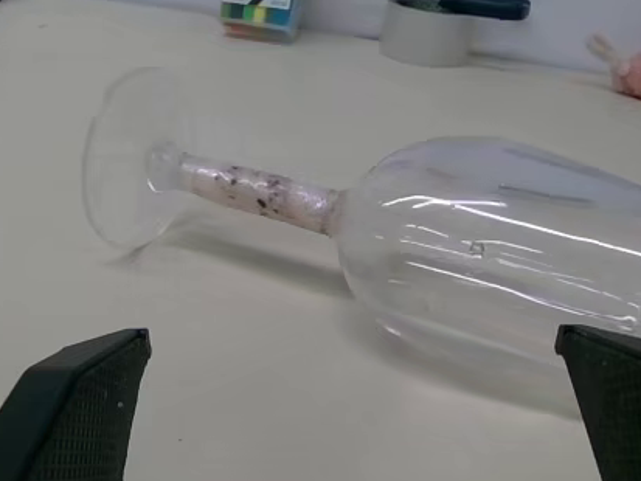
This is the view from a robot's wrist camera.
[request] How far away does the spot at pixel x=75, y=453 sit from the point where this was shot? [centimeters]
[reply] Estimated at 6.9 cm.
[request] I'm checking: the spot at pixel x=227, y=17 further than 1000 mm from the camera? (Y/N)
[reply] N
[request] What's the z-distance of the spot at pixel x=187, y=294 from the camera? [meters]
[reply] Roughly 0.214 m.
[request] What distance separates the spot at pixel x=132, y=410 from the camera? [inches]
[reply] Estimated at 3.6 in.
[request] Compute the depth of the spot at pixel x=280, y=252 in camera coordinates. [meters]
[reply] It's roughly 0.243 m from the lens.
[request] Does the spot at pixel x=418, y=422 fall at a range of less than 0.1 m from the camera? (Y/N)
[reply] N
